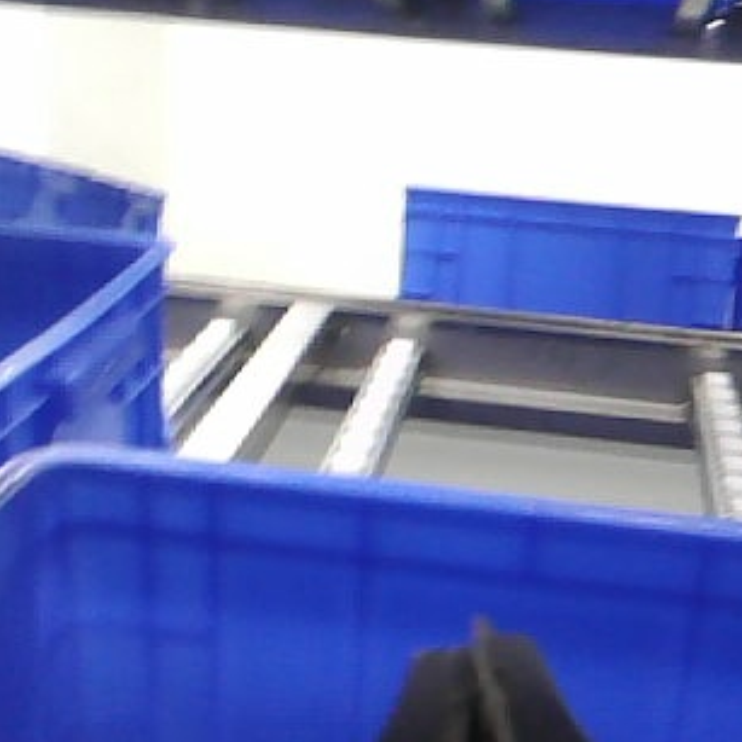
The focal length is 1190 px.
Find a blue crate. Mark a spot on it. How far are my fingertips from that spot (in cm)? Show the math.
Where the fingertips would meet: pixel (482, 734), depth ≈ 11.7 cm
Blue crate: pixel (622, 264), depth ≈ 151.3 cm
Forward = object depth - fingertip depth = 151.3 - 11.7 = 139.6 cm
Right of the fingertips ≈ 21.3 cm
Down from the fingertips ≈ -21.4 cm
Straight-line distance = √(forward² + right² + down²) = √(139.6² + 21.3² + (-21.4)²) = 142.8 cm
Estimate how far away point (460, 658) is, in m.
0.109
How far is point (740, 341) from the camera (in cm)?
116.0
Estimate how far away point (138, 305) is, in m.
0.743
